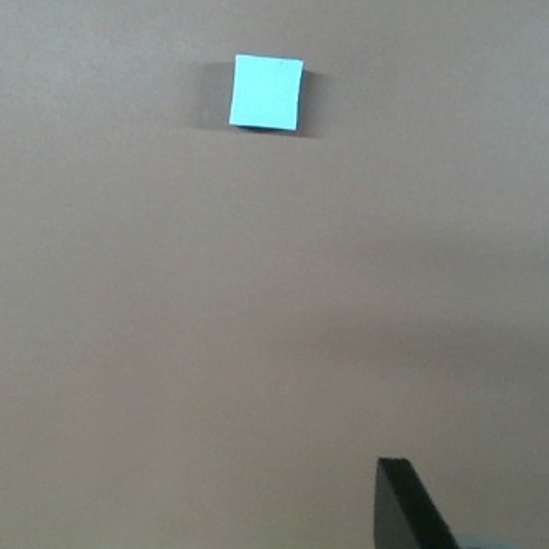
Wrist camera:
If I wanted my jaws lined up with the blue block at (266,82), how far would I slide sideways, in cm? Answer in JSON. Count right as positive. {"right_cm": 4.5}
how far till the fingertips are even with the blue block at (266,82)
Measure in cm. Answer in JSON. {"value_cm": 40.9}
